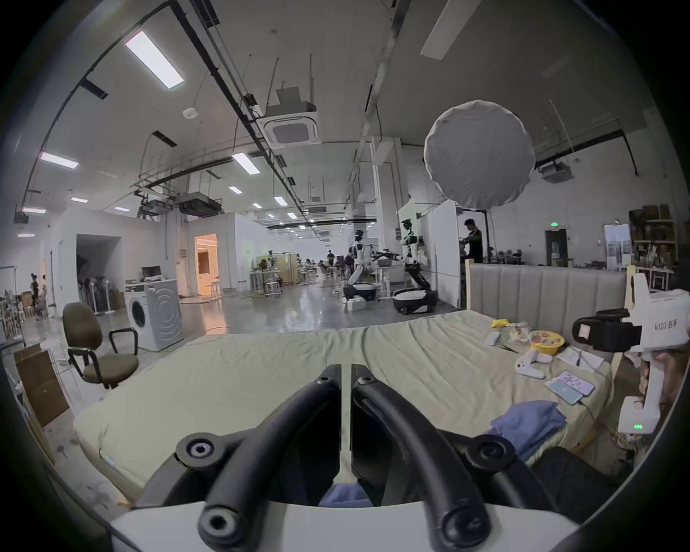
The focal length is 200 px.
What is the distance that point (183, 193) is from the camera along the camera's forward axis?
5.57 metres

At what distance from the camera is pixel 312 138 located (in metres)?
3.22

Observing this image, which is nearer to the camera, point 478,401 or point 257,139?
point 478,401

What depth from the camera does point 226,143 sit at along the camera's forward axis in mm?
4846

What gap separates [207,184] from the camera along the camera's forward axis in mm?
5957

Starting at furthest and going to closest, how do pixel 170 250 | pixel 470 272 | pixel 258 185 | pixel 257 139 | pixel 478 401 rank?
pixel 258 185 → pixel 170 250 → pixel 257 139 → pixel 470 272 → pixel 478 401

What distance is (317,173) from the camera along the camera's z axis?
7625 millimetres

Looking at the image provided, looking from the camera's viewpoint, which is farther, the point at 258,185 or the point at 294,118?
the point at 258,185

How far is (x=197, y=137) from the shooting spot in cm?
414.6

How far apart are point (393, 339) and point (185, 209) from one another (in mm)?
7529

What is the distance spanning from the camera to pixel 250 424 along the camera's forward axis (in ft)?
1.42

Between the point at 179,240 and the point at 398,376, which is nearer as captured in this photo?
the point at 398,376

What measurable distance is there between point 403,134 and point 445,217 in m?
4.42

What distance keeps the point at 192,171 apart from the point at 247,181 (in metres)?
2.86

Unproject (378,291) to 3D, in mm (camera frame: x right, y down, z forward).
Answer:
(818, 376, 5038)

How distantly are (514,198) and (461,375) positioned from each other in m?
1.36

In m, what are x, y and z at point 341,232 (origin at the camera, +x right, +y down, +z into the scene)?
(-0.161, -1.743, 7.877)

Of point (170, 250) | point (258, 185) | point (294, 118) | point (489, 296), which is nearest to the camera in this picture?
point (489, 296)

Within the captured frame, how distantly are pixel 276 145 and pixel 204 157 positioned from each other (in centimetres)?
423.4

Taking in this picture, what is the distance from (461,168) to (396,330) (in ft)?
3.94

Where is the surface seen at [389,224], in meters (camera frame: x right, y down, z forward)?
(1.368, -1.619, 6.091)

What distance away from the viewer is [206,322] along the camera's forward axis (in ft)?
10.90

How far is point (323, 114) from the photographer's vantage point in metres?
4.62
